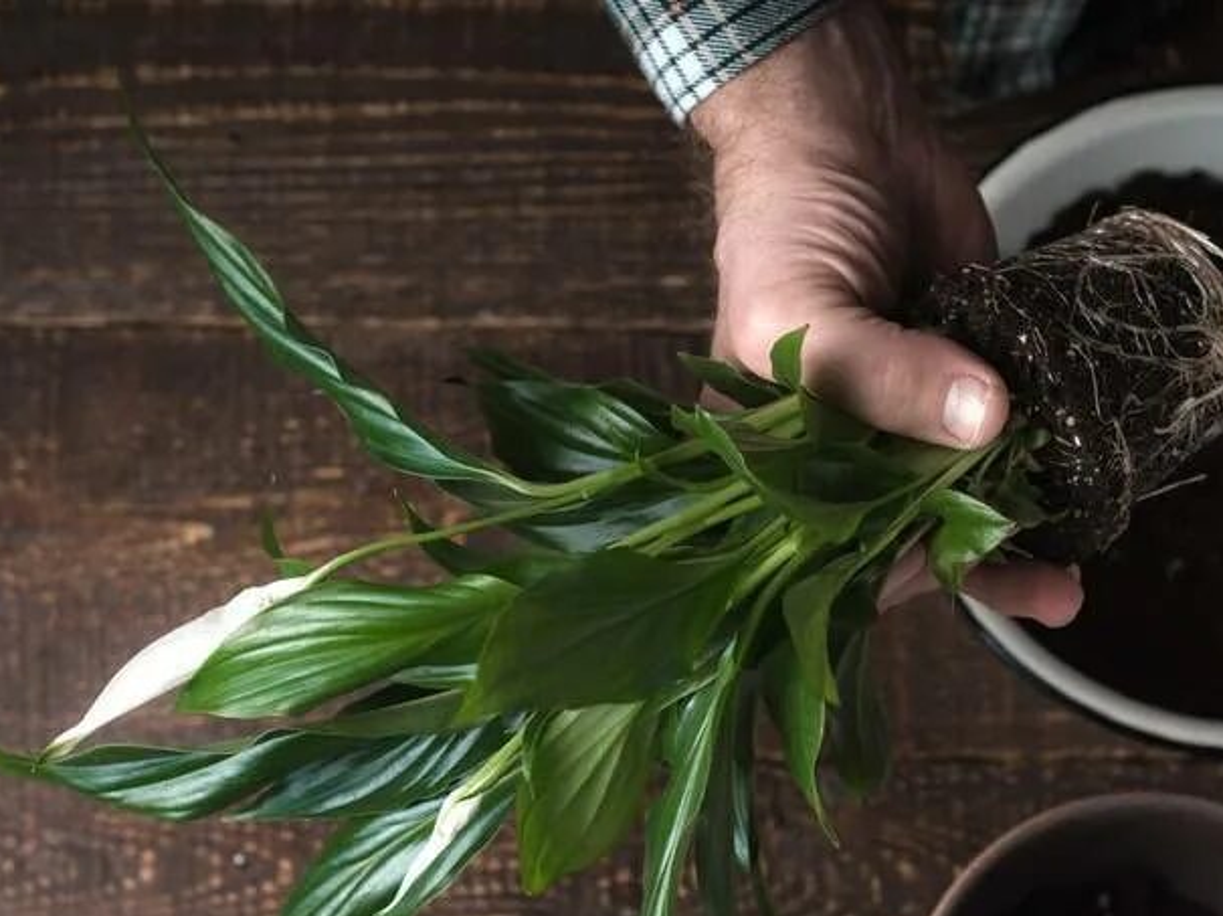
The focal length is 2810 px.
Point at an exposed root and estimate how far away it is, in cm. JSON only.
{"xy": [1108, 360], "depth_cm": 71.1}
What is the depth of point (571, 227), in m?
0.90
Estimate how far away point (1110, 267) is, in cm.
72.6
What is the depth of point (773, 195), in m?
0.77
